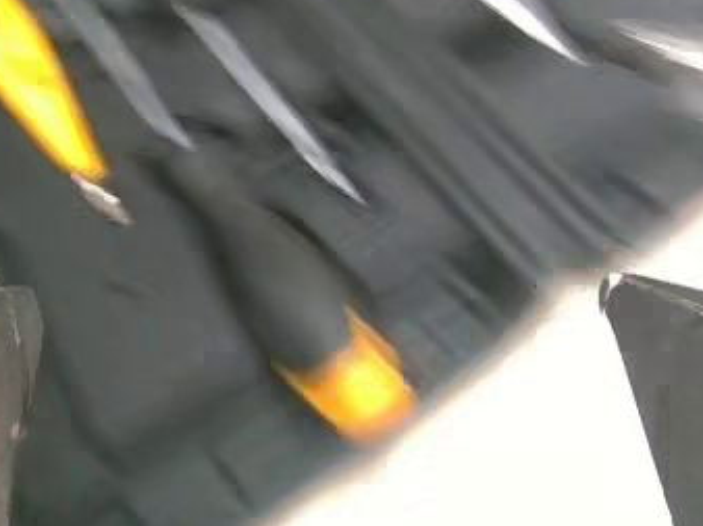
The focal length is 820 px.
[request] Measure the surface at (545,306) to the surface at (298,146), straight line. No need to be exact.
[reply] Measured point to point, the surface at (545,306) and the surface at (298,146) are 74 millimetres apart.
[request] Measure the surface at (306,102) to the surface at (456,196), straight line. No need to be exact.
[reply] Measured point to point, the surface at (306,102) and the surface at (456,196) are 49 millimetres apart.
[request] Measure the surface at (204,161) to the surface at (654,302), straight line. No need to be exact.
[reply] Measured point to point, the surface at (204,161) and the surface at (654,302) are 142 millimetres apart.
